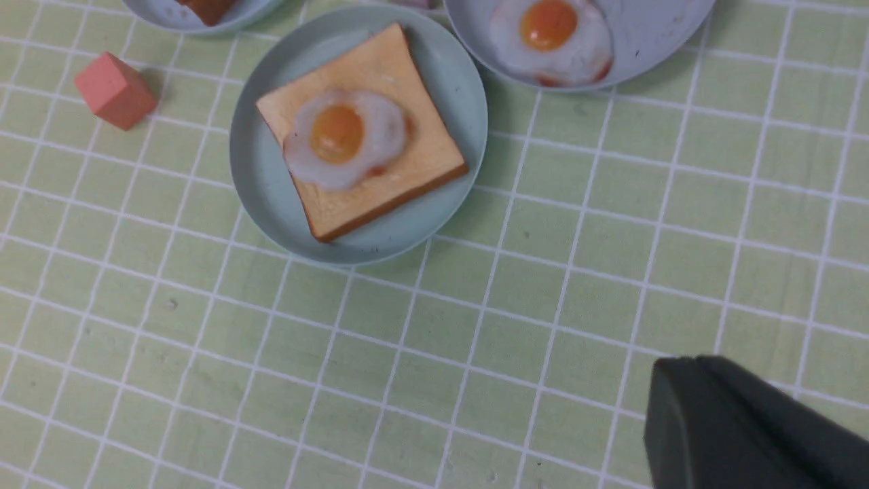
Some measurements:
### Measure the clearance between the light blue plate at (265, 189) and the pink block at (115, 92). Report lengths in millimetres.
81

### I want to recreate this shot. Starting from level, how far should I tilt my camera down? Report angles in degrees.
72

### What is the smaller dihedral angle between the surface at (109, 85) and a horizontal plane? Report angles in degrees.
3

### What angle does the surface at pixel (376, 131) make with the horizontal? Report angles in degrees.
3

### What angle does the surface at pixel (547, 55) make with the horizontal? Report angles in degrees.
3

